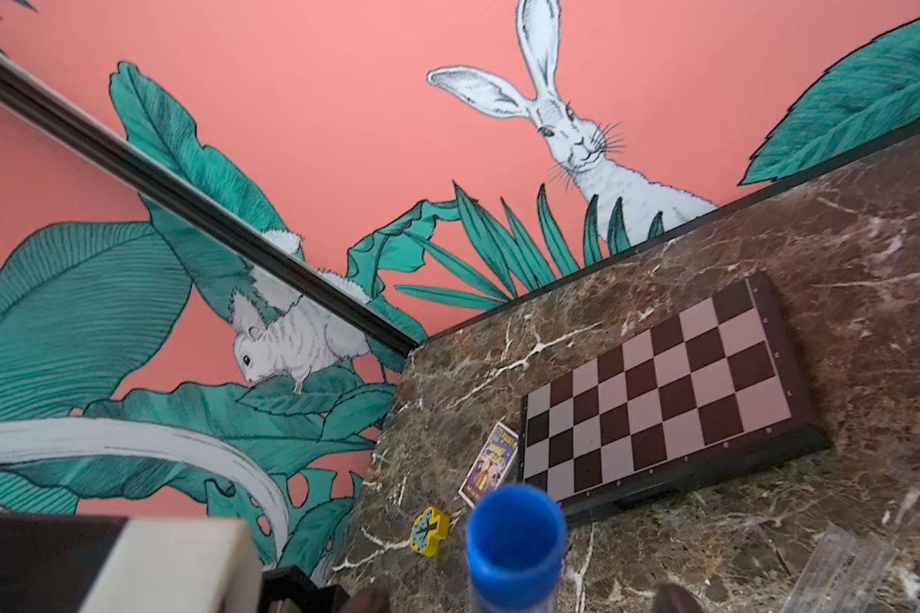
the chessboard width across (centimetres): 14
camera-to-chessboard distance (centimetres): 42
